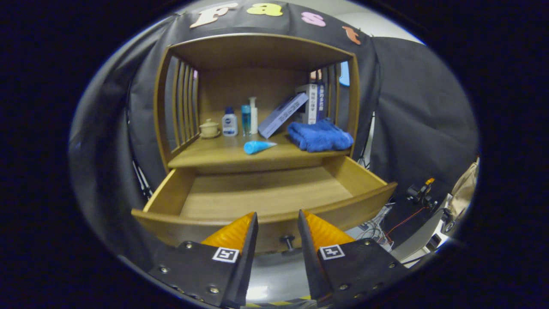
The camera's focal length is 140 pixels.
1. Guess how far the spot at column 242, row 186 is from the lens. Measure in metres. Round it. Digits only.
0.41
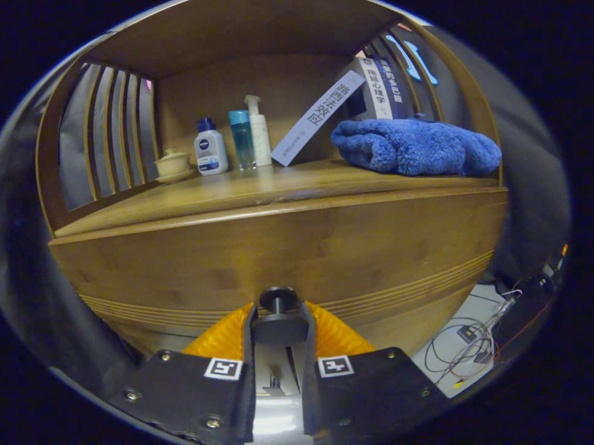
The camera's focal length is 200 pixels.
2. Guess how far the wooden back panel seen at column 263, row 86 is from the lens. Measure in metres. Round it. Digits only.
0.37
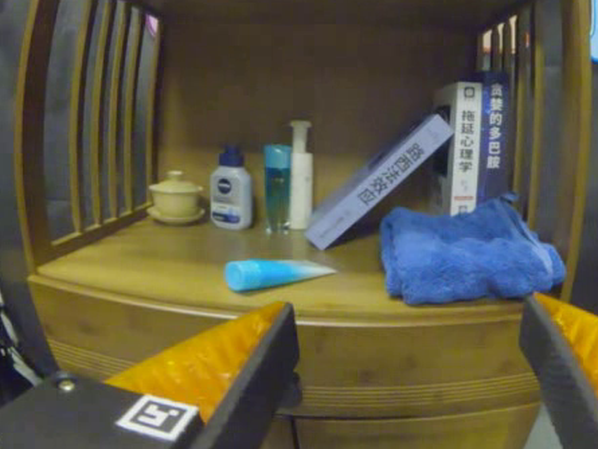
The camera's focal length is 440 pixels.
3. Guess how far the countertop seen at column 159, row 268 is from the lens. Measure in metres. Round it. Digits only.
0.49
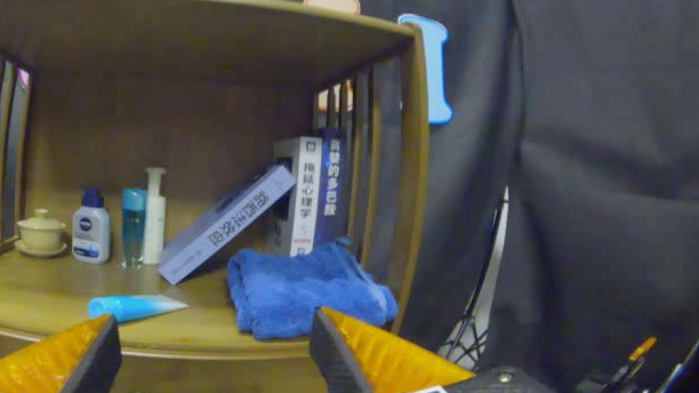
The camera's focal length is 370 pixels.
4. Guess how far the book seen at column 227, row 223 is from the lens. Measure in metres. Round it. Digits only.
0.49
